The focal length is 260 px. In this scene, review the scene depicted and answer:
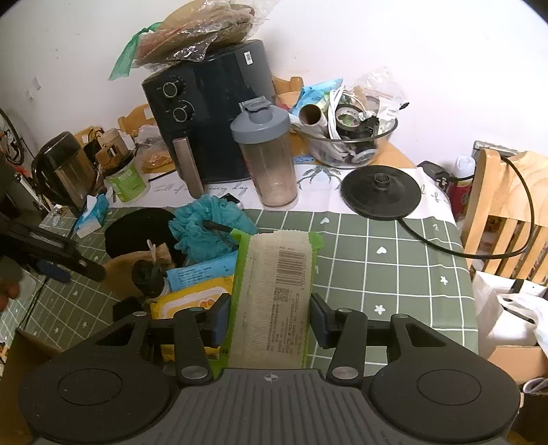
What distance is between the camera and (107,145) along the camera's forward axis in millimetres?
491

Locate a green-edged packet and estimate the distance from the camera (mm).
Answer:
(277,291), 136 mm

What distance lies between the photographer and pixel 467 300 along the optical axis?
10.05 inches

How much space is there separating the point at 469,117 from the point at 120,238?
2.856 ft

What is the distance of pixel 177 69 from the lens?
346mm

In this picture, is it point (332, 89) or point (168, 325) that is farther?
point (332, 89)

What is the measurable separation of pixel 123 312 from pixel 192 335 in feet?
0.986

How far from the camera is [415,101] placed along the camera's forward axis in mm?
545

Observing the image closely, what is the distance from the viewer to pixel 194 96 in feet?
1.259

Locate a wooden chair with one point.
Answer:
(507,212)

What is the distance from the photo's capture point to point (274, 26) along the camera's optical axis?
0.509 meters

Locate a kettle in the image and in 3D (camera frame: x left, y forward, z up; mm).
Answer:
(65, 168), at (577, 531, 193)

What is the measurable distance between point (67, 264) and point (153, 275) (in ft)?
0.416

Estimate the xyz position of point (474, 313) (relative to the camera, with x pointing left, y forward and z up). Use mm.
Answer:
(-261, 241, -99)

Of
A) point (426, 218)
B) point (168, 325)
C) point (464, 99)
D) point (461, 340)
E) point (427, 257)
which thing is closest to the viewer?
point (168, 325)

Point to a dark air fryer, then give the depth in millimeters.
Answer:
(209, 116), 412 millimeters

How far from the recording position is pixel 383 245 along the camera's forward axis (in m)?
0.348

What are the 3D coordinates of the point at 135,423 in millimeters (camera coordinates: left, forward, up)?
(29, 39, -40)

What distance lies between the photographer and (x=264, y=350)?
0.123 m

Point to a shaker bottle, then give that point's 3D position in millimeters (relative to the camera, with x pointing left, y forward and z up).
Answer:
(267, 157), at (5, 359, 113)

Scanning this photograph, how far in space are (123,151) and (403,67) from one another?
0.738 metres

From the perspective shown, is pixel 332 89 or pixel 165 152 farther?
pixel 165 152
